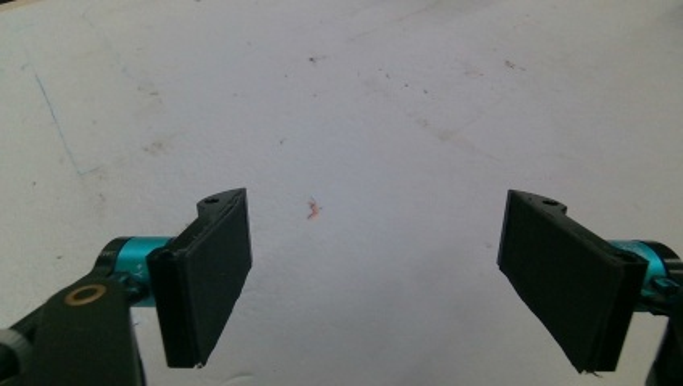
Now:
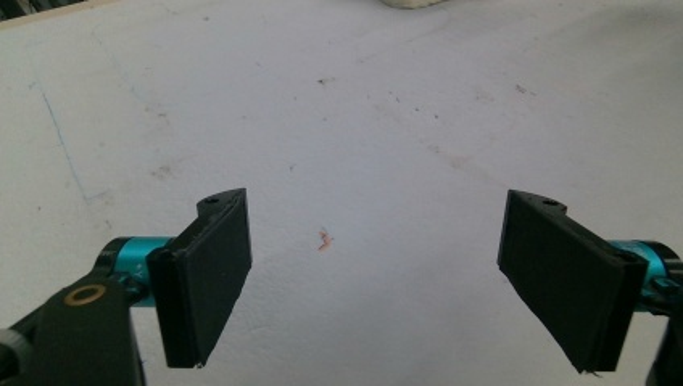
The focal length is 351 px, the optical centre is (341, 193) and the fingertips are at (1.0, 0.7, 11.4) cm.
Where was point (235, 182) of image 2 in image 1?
[227, 156]
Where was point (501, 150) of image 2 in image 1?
[489, 123]
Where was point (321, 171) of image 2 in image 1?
[311, 144]
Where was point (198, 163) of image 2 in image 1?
[190, 138]
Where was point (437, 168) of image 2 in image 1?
[425, 140]
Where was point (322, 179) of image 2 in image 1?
[312, 152]
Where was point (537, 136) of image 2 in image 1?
[525, 109]
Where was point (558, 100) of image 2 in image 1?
[546, 74]
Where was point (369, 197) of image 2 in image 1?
[358, 168]
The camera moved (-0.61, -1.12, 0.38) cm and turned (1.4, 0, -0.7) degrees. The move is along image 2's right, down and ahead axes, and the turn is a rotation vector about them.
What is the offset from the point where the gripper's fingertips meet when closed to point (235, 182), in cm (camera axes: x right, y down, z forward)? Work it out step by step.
Match in image 1: (227, 156)
Lens distortion: small
With the camera's turn undone = (227, 156) rotated by (-1.4, 0, 0.7) degrees = (228, 163)
Parallax in y = 163 - 182 = -19 px
Pixels from centre = 163 - 193 = -30 px
Depth = (focal length * move down - pixels from centre * move ahead) / parallax = (351 * (-1.12) - (-30) * 0.38) / (-19) = (-393.12 - (-11.4)) / (-19) = -381.72 / (-19) = 20.1 cm
Right of the camera = (x - centre x) * depth / focal length = (235 - 341) * 20.1 / 351 = -6.1 cm
Down from the camera = (y - centre y) * depth / focal length = (182 - 193) * 20.1 / 351 = -0.6 cm
Offset = (right, down, depth) - fingertips = (-6.1, -0.6, 20.1) - (1.0, 0.7, 11.4) = (-7.1, -1.3, 8.7) cm
Between the fingers? no
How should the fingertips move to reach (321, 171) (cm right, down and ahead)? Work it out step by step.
Match in image 1: (311, 144)
Lens distortion: small
With the camera's turn undone = (311, 144) rotated by (-1.4, 0, 0.7) degrees = (312, 152)
Parallax in y = 152 - 171 = -19 px
Pixels from centre = 152 - 193 = -41 px
Depth = (focal length * move down - pixels from centre * move ahead) / parallax = (351 * (-1.12) - (-41) * 0.38) / (-19) = (-393.12 - (-15.58)) / (-19) = -377.54 / (-19) = 19.9 cm
Right of the camera = (x - centre x) * depth / focal length = (321 - 341) * 19.9 / 351 = -1.1 cm
Down from the camera = (y - centre y) * depth / focal length = (171 - 193) * 19.9 / 351 = -1.2 cm
Offset = (right, down, depth) - fingertips = (-1.1, -1.2, 19.9) - (1.0, 0.7, 11.4) = (-2.1, -1.9, 8.5) cm
Between the fingers? no
